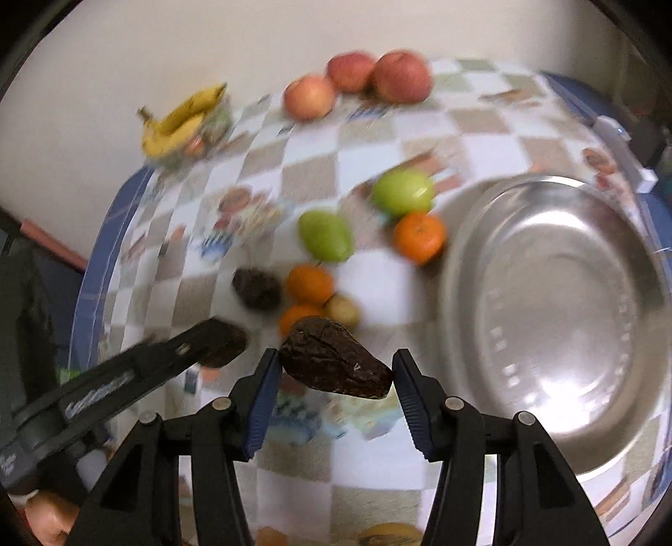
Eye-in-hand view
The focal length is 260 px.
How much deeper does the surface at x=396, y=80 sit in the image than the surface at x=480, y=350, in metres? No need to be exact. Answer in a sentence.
The surface at x=396, y=80 is farther by 0.07 meters.
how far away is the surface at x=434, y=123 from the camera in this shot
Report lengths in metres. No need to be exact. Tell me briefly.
Roughly 0.23 meters.
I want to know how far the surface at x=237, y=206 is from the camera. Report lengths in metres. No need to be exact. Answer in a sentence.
I'd estimate 0.28 meters.
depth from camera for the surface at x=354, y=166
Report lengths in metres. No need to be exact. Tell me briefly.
0.24 meters from the camera.
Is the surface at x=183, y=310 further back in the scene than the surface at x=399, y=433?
Yes.
